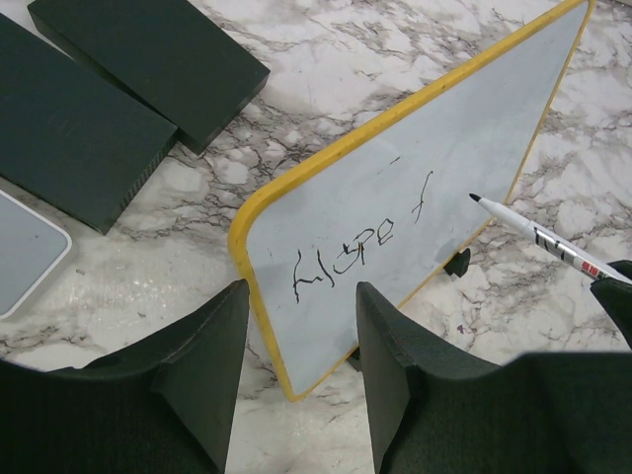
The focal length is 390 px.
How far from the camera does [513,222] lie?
21.9cm

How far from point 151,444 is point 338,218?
0.134 metres

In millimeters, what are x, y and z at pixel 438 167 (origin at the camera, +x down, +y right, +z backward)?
(-45, 73, -234)

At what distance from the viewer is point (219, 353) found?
10.6 centimetres

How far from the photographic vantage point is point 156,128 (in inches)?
11.65

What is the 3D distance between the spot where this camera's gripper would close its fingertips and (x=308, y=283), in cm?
5.3

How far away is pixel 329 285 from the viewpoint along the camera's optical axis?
0.723 feet

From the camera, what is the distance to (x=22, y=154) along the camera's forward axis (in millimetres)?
263

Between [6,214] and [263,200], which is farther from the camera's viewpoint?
[6,214]

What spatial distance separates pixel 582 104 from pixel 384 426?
24.52 inches

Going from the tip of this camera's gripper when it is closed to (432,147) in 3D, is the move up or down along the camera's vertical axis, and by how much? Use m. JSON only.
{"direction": "up", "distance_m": 0.071}

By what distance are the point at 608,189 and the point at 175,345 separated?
61.5 cm

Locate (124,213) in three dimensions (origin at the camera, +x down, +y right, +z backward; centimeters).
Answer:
(-2.2, -15.0, -29.8)

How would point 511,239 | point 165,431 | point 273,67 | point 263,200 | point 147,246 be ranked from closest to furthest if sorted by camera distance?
1. point 165,431
2. point 263,200
3. point 147,246
4. point 273,67
5. point 511,239

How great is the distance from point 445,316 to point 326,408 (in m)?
0.150

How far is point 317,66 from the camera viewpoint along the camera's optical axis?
0.393 m

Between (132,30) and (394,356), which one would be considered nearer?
(394,356)

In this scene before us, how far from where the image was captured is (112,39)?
0.300 m

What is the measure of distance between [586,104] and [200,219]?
1.822ft

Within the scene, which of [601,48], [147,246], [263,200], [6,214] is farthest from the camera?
[601,48]

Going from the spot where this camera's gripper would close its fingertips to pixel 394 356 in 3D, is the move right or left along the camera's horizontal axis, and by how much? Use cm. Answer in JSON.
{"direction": "right", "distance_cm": 2.2}

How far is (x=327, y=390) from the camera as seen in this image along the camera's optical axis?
32.6cm

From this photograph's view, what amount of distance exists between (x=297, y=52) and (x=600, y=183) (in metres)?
0.436

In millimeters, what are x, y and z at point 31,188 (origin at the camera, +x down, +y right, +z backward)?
(-37, -198, -263)

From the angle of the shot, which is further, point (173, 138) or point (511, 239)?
point (511, 239)

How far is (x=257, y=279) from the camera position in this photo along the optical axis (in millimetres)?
168

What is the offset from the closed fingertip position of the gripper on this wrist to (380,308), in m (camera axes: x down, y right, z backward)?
(0.001, 0.025, 0.037)
